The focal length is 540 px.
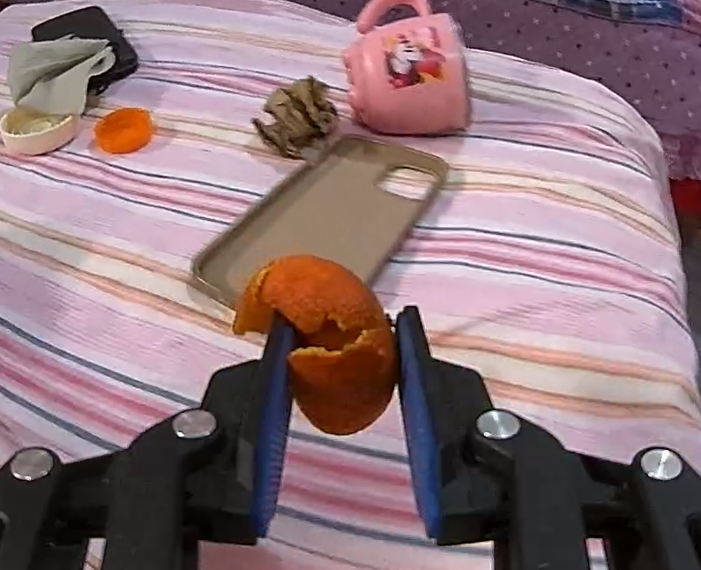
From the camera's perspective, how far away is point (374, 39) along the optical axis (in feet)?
1.019

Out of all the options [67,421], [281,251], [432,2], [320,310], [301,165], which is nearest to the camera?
[320,310]

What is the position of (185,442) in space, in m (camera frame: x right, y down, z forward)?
(-0.024, 0.024, 0.075)

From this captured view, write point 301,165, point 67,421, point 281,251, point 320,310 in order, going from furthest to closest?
point 301,165 → point 281,251 → point 67,421 → point 320,310

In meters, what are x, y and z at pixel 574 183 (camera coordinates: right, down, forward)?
(0.134, -0.057, 0.302)

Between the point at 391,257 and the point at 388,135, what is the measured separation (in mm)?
119

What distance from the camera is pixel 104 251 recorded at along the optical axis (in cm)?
25.6

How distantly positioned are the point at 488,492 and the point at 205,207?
0.800ft

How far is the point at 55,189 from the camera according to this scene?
0.289m

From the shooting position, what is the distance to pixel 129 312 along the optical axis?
231 millimetres

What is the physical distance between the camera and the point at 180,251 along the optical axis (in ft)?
0.854

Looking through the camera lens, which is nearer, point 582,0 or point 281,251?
point 281,251

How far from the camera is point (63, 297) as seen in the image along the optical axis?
9.17 inches

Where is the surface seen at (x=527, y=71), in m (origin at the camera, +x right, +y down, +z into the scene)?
(0.147, -0.170, 0.403)

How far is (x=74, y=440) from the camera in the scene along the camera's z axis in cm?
18.4

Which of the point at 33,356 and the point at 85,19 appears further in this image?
the point at 85,19

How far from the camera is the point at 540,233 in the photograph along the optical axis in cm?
27.0

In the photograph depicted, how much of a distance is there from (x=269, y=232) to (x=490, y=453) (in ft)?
0.689

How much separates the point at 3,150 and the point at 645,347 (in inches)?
16.01

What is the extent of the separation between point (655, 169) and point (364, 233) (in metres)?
0.245

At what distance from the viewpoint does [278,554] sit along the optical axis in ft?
0.536

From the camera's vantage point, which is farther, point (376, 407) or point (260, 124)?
point (260, 124)
